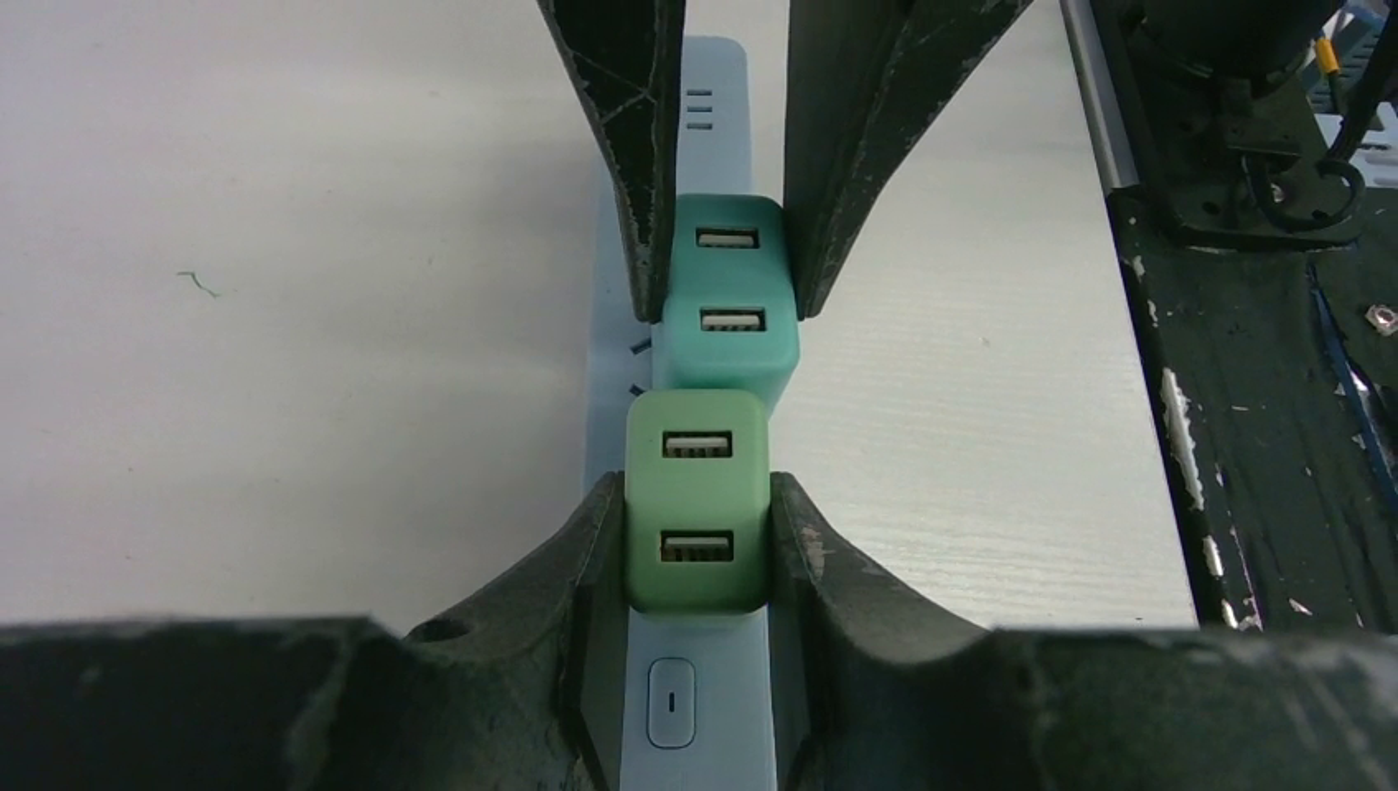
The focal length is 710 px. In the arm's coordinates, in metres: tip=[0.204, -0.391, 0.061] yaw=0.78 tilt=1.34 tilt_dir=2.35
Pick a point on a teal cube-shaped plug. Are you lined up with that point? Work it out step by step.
Teal cube-shaped plug: pixel (726, 341)
Where the gripper would land if lowered vertically: (701, 486)
Gap right in the picture ≈ 0.005 m
Gap up in the picture ≈ 0.016 m
Picture right, in the arm's axes = (cos(yaw), sin(yaw)) = (cos(0.78), sin(0.78)) = (0.711, 0.703)
Picture up, in the arm's axes = (-sin(yaw), cos(yaw)) = (-0.703, 0.711)
Move = gap right * picture right + gap up * picture up = 0.005 * (0.711, 0.703) + 0.016 * (-0.703, 0.711) = (-0.008, 0.015) m
Goal = tip + move = (0.204, -0.391) + (-0.008, 0.015) = (0.196, -0.376) m
Distance to move = sqrt((-0.008)^2 + 0.015^2) = 0.017 m
Lined up (within 0.02 m)? 0.017 < 0.02, so yes
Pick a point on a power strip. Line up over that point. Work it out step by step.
Power strip: pixel (696, 658)
Where the gripper would land if lowered vertically: (701, 486)
Gap right in the picture ≈ -0.001 m
Gap up in the picture ≈ -0.033 m
Picture right, in the arm's axes = (cos(yaw), sin(yaw)) = (cos(0.78), sin(0.78)) = (0.711, 0.703)
Picture up, in the arm's axes = (-sin(yaw), cos(yaw)) = (-0.703, 0.711)
Move = gap right * picture right + gap up * picture up = -0.001 * (0.711, 0.703) + (-0.033) * (-0.703, 0.711) = (0.022, -0.024) m
Goal = tip + move = (0.204, -0.391) + (0.022, -0.024) = (0.226, -0.415) m
Distance to move = sqrt(0.022^2 + (-0.024)^2) = 0.033 m
Already lined up (within 0.02 m)? 0.033 >= 0.02, so no
